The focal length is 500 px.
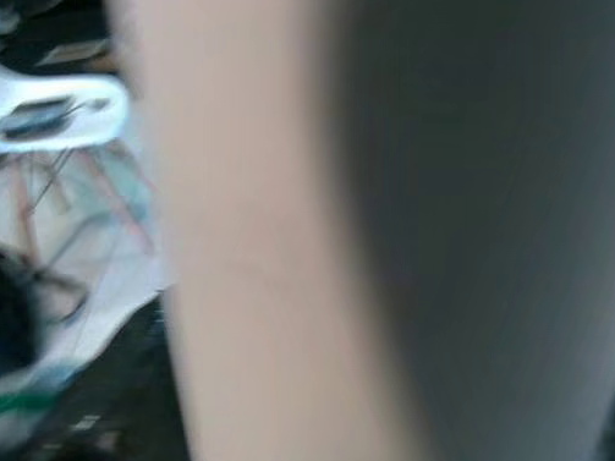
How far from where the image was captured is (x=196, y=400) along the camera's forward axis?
6.2 cm

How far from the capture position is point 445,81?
0.132 ft

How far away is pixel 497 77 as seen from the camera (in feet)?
0.130

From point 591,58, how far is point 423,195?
17 mm

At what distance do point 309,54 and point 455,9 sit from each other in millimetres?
12

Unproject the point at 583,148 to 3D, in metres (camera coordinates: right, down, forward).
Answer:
(0.026, -0.008, 0.045)

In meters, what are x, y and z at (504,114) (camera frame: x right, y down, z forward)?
(0.017, -0.010, 0.041)

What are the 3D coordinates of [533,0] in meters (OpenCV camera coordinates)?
(0.018, -0.018, 0.038)

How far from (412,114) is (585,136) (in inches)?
0.64

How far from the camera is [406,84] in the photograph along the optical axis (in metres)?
0.041

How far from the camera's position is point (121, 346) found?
62 mm

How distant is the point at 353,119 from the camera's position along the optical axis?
0.043m

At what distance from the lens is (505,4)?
0.125 feet

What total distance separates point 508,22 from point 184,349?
0.160 ft

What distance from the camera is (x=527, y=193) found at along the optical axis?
4.8 cm

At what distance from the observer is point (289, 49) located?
44 mm
